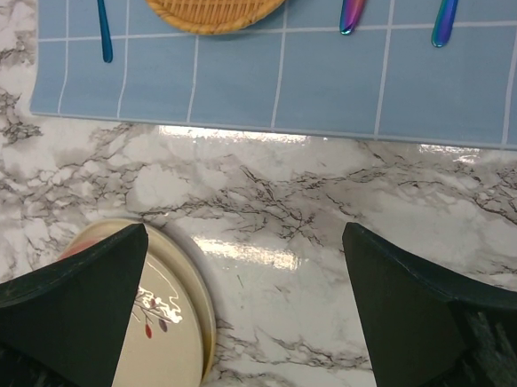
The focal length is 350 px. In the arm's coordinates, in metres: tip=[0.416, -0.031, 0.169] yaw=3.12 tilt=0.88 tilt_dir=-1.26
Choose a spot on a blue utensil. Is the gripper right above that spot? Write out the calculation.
Blue utensil: pixel (104, 24)
Spot straight below the gripper: (318, 198)
Error right in the image ≈ -0.217 m
Error up in the image ≈ 0.174 m
Image right, in the arm's axes = (cos(yaw), sin(yaw)) = (cos(3.12), sin(3.12)) = (-1.000, 0.022)
Image up, in the arm's axes = (-sin(yaw), cos(yaw)) = (-0.022, -1.000)
Move = error right · image right + error up · image up = -0.217 · (-1.000, 0.022) + 0.174 · (-0.022, -1.000) = (0.213, -0.179) m
New position = tip + move = (0.416, -0.031) + (0.213, -0.179) = (0.629, -0.210) m
Distance to move = √(0.213² + (-0.179)²) = 0.278 m
Lined up (within 0.02 m)? 0.278 ≥ 0.02, so no
